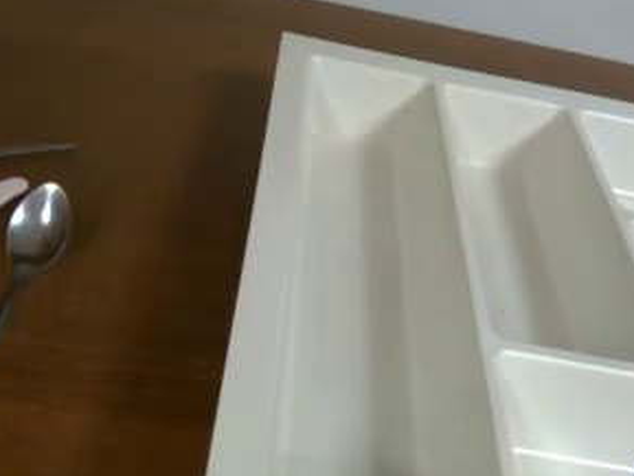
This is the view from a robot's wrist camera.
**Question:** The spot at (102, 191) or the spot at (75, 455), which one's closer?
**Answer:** the spot at (75, 455)

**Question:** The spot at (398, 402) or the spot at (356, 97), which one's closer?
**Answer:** the spot at (398, 402)

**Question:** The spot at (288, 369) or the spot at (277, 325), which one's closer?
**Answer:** the spot at (277, 325)

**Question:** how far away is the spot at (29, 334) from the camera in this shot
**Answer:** approx. 28.0 cm

